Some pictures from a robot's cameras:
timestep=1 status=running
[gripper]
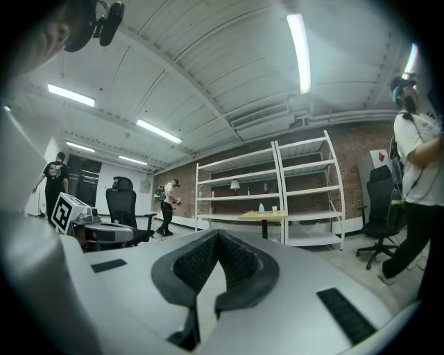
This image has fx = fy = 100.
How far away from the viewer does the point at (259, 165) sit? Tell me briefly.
Looks like 2.49 m.
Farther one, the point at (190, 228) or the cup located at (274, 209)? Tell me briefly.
Looks like the point at (190, 228).
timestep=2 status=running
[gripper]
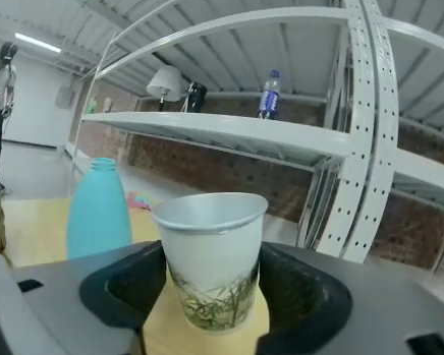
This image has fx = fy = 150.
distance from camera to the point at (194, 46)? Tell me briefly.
About 0.61 m from the camera.
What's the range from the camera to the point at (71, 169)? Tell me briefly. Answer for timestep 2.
1.14 m or so.
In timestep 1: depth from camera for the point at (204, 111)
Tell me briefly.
Maybe 2.10 m.
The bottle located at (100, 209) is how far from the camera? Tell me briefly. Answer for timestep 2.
Roughly 0.12 m.
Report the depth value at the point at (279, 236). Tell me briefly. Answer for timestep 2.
0.64 m or so.
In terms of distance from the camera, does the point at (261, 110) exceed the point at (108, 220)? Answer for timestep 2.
Yes.
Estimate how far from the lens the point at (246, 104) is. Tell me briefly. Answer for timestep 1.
The point at (246, 104) sits about 1.92 m away.
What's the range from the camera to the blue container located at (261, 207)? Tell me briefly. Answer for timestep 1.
Roughly 1.42 m.
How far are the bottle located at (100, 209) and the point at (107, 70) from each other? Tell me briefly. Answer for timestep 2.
I'd say 1.42 m.
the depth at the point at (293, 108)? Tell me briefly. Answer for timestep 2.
0.90 m or so.
